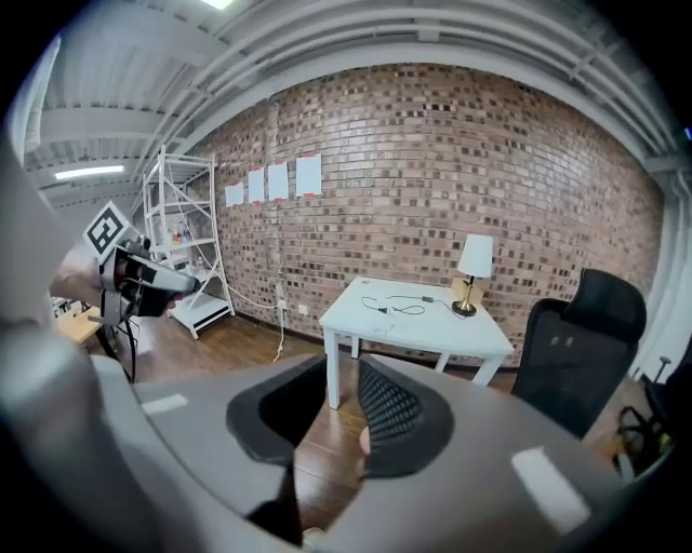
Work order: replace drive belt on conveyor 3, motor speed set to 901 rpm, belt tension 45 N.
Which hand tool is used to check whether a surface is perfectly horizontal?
A spirit level
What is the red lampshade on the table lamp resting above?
The lampshade is white, not red, and it sits above a gold-coloured base.
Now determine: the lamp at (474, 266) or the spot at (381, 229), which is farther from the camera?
the spot at (381, 229)
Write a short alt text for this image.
Wide-angle gripper view of a white table and a black office chair in a brick-walled room.
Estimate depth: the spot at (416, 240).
39.0 inches
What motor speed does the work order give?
901 rpm
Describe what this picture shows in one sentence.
A fisheye view past two dark gripper fingers shows a room with a brick wall, a white table holding a lamp and a cable, a black mesh chair and a white shelving unit.
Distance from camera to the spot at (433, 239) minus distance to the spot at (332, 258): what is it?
-10.6 inches
